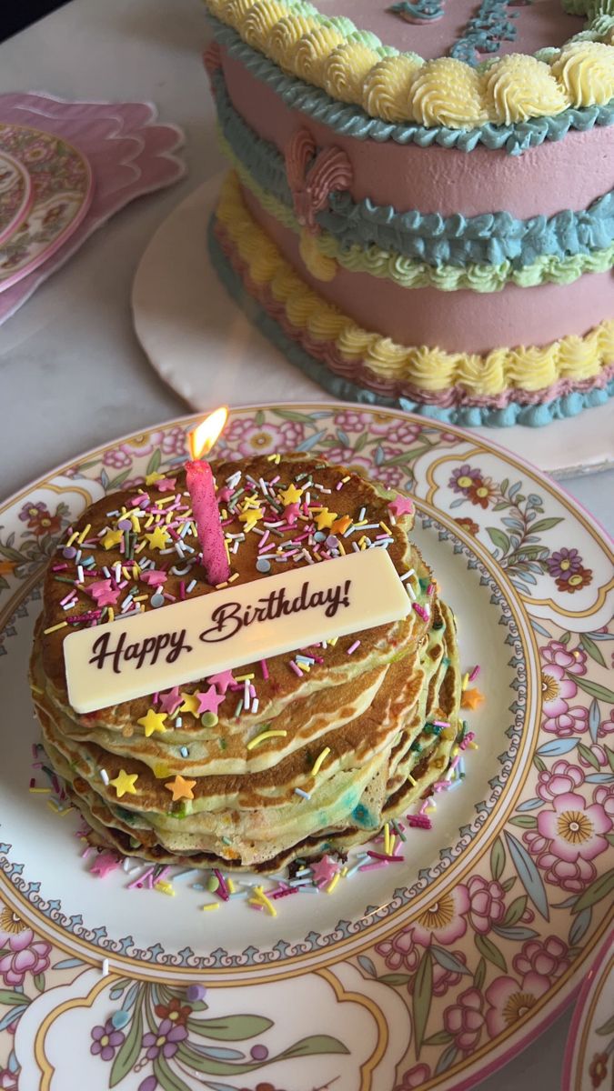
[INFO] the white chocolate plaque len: 3.4 inches
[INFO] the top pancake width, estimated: 4.0 inches
